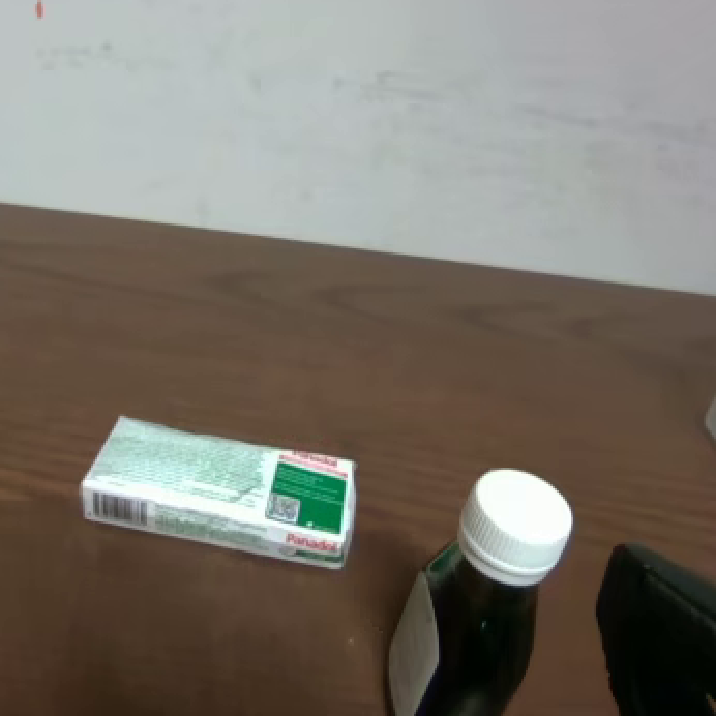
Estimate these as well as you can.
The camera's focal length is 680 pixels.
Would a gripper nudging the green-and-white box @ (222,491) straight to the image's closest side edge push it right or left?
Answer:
left
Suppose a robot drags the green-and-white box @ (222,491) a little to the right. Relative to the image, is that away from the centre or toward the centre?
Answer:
toward the centre
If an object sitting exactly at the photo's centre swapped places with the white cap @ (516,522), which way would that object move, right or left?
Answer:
right
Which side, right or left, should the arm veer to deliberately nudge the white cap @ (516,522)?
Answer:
right
